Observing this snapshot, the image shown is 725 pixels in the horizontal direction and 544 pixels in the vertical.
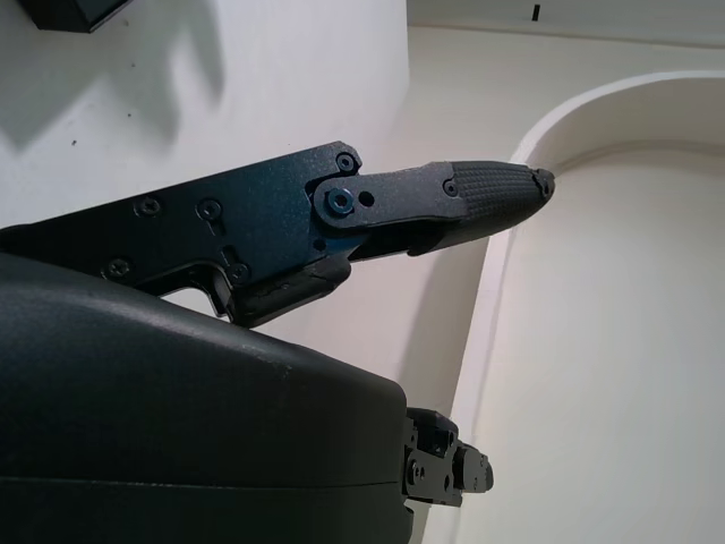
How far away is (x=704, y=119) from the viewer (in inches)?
40.30

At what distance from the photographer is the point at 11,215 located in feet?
0.813

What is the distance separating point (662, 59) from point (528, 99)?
0.452m

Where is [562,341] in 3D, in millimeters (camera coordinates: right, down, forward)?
(375, 135, 873)

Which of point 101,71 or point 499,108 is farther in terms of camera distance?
point 499,108

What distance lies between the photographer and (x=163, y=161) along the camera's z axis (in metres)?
0.345

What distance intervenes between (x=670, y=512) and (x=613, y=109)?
0.814 metres

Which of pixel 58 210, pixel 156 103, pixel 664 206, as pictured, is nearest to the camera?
pixel 58 210

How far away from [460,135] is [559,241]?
0.451m

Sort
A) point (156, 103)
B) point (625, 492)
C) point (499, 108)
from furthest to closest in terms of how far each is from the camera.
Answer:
point (499, 108) → point (625, 492) → point (156, 103)

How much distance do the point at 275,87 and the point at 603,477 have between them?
0.768 m

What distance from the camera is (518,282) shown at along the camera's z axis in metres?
0.957

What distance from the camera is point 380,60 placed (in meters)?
0.740

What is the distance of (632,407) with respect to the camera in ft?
2.575

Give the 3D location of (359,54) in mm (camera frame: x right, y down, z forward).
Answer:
(-18, -321, 652)

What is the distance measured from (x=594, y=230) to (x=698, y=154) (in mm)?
360

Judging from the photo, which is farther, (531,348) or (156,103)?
(531,348)

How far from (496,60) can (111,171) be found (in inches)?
55.98

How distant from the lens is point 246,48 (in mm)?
407

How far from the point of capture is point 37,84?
24.5 centimetres

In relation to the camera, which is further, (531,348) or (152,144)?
(531,348)

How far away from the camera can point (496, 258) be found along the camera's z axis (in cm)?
79.1

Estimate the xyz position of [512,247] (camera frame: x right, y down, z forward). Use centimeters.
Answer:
(31.9, -5.8, 100.8)
